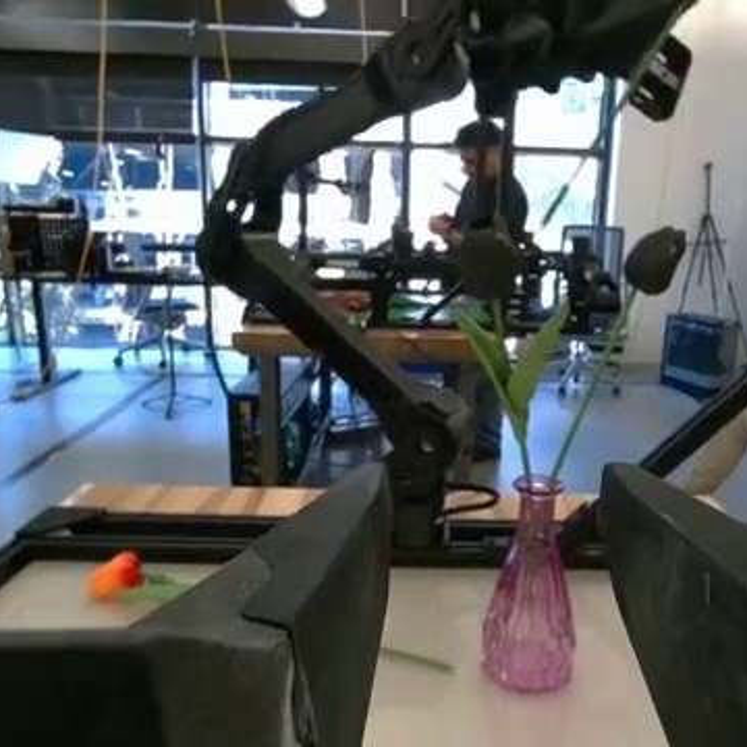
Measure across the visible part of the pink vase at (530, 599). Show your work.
Real span ≈ 14.9 cm
Edge pixels: (530, 480), (530, 689)
Span in pixels = 689 - 480 = 209 px
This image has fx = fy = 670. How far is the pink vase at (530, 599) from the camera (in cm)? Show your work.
Distance = focal length · real span / span in pixels = 670 · 14.9 / 209 = 47.8 cm
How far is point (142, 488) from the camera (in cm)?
78.6
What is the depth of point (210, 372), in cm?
466.8
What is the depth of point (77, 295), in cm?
444.0
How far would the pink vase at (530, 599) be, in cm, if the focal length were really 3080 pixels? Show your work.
Distance = focal length · real span / span in pixels = 3080 · 14.9 / 209 = 219.6 cm
